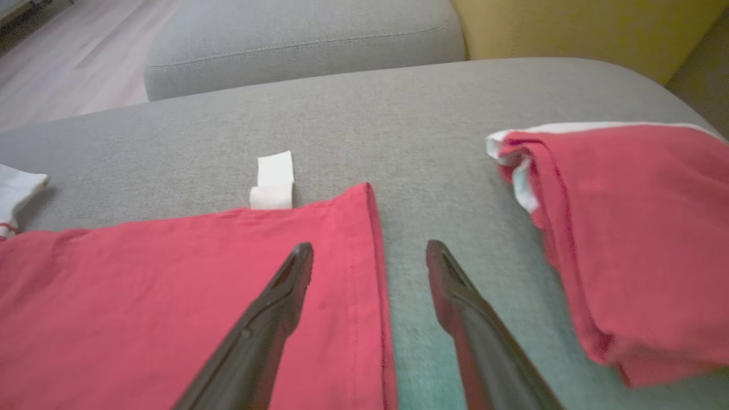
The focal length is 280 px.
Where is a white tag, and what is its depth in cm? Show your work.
Pixel: (274, 182)
Edge pixels: (257, 179), (293, 179)
Apparent size = 293 − 257 = 36 px
Actual size ≈ 2.6 cm
Depth = focal length × actual size / apparent size = 280 × 2.6 / 36 = 20.2 cm
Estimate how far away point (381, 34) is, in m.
0.418
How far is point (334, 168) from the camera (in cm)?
20.1
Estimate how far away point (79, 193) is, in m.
0.212
